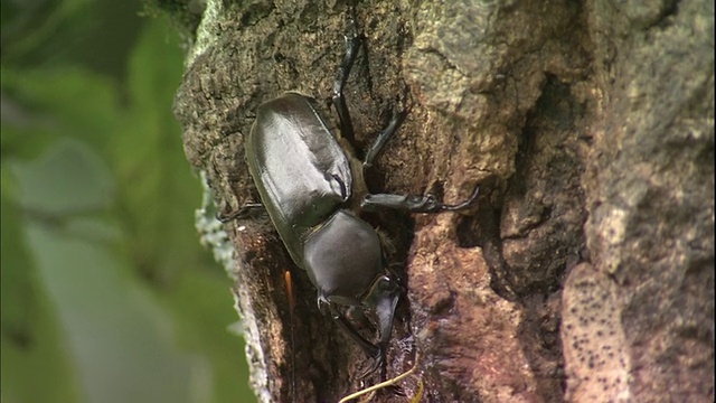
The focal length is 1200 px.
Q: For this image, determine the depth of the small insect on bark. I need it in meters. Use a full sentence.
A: From where the picture was taken, the small insect on bark is about 0.200 m away.
